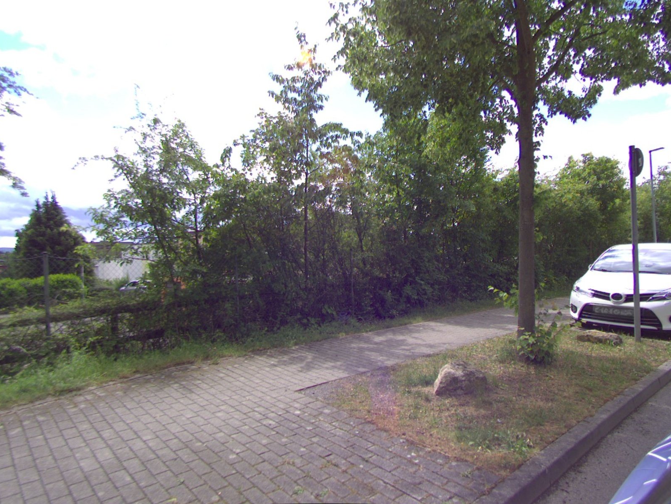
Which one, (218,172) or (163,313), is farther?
(218,172)

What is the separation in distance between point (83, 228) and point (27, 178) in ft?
6.48

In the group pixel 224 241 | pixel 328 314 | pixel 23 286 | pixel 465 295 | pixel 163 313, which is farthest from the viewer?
pixel 23 286

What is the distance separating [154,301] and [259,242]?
239cm

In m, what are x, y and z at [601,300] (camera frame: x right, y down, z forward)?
(4.64, 0.82, 7.38)

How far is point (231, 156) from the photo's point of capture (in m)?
7.20

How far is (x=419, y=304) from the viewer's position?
9.79 metres

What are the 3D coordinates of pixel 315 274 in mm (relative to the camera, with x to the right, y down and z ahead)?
(-403, 430, 8356)

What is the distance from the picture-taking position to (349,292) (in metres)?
9.21

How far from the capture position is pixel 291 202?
6964 millimetres

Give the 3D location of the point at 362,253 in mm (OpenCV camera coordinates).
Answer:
(524, 38, 8072)

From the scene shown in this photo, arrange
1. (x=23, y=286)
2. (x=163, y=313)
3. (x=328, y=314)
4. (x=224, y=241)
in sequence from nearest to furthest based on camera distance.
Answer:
(x=163, y=313) < (x=224, y=241) < (x=328, y=314) < (x=23, y=286)

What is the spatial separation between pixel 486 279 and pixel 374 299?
5609mm

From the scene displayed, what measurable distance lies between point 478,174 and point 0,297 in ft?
100

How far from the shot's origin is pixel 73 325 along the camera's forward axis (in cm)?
574

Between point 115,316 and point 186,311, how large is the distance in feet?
3.28

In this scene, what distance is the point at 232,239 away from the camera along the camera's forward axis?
7322 mm

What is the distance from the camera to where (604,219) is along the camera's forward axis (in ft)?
57.1

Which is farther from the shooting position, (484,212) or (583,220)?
(583,220)

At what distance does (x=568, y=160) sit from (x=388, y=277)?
38.5ft

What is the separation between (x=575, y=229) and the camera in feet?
52.3

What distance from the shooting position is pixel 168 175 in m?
6.12

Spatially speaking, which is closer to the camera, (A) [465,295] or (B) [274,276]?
(B) [274,276]
